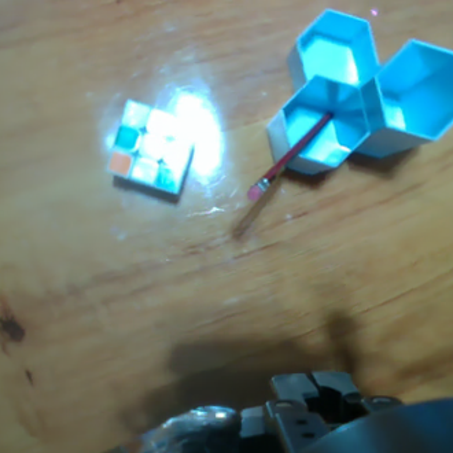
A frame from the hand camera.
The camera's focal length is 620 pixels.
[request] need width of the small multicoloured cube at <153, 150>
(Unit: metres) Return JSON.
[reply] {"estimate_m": 0.055}
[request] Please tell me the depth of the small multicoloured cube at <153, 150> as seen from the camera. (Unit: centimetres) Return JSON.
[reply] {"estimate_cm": 44.7}
